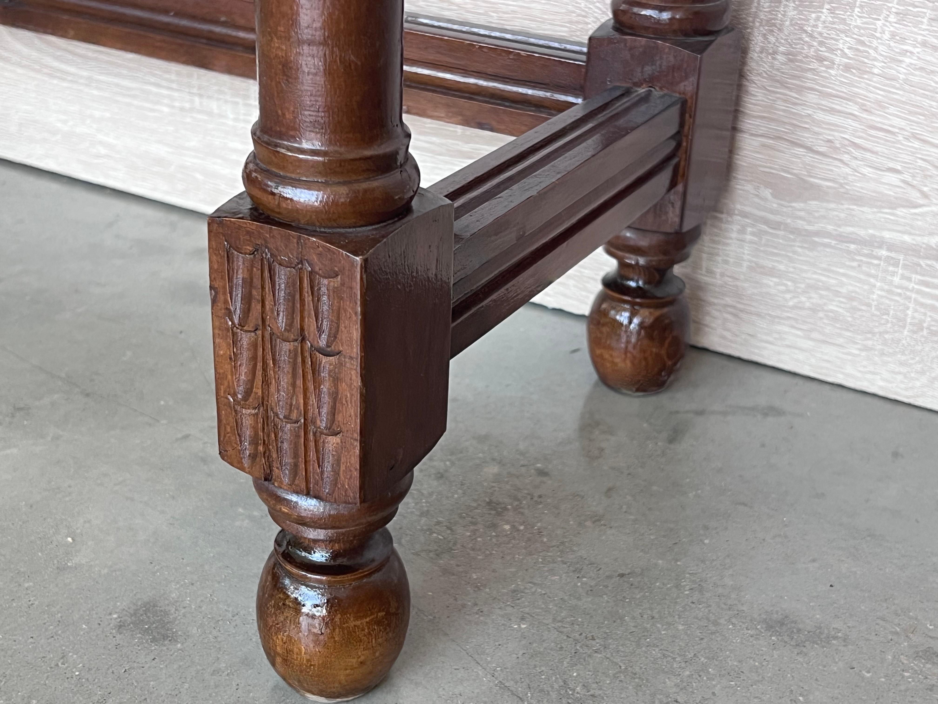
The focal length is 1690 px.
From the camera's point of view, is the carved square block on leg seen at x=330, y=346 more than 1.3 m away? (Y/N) N
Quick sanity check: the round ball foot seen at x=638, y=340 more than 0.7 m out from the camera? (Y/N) Y
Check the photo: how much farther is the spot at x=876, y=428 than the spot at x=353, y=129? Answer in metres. 0.405
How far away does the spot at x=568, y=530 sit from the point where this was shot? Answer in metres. 1.009
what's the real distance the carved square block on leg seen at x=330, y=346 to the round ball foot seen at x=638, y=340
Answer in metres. 0.411
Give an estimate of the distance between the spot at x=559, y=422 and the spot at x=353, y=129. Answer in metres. 0.429
